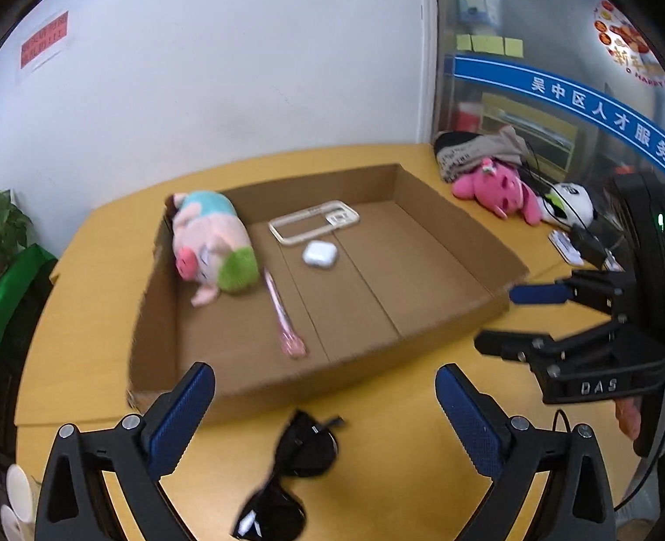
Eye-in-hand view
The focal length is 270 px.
Please tell me the depth of the spot at [223, 421] as seen from the camera. Use meters.
0.210
From where this photo was taken, how far away is the spot at [252, 147]? Use meters.
0.806
From the camera's point of view, is the spot at [504, 407] or the spot at [189, 152] farther away?
spot at [189, 152]
How far away does the spot at [363, 268] sit from the point where this was shot? Use meters.
0.380
What distance is there between the spot at [223, 421] and the spot at [512, 347]? Use meters.
0.244
Is the camera more than 0.38 m away from the spot at [373, 442]?
no
For this image, determine the depth of the spot at [512, 347]. Use meters.
0.125
Distance, the spot at [363, 268] to the spot at [189, 152]? Use meters.
0.720
